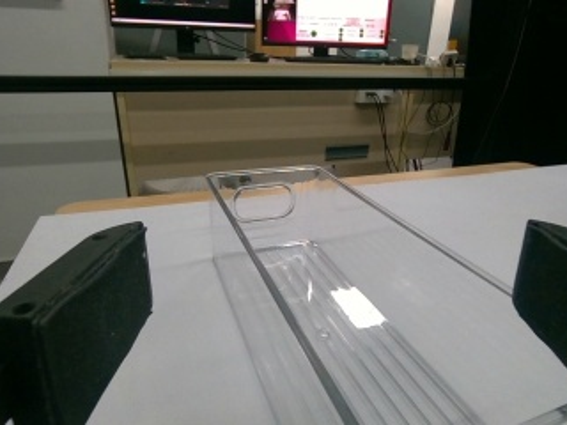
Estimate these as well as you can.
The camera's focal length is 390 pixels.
Of the spot at [521, 84] and the spot at [271, 390], the one farther from the camera is the spot at [521, 84].
Of the spot at [186, 303] and the spot at [355, 92], the one farther from the camera is the spot at [355, 92].
Of the spot at [341, 300] and the spot at [390, 78], the one farther from the camera is the spot at [390, 78].
The z-distance from the camera to the spot at [408, 328] is 24.3 cm.
The distance from the spot at [271, 390] to the spot at [521, 84] is 156.6 cm.
The distance from the spot at [355, 92] to the spot at [390, 78] is 34.3 cm.
